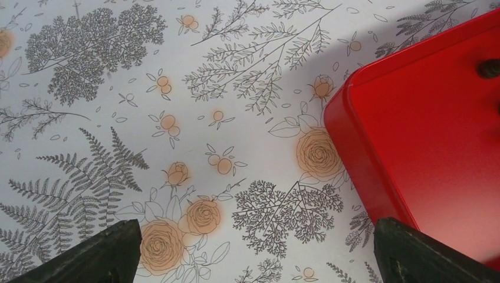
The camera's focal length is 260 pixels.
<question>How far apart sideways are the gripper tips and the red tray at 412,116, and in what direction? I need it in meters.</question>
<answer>It comes to 0.126 m to the right.</answer>
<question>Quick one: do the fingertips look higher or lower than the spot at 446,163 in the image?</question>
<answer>In the image, the fingertips appear lower than the spot at 446,163.</answer>
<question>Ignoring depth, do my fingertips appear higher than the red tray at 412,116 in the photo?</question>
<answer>No.</answer>
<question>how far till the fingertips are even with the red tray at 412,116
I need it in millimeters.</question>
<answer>Estimated 122 mm.</answer>
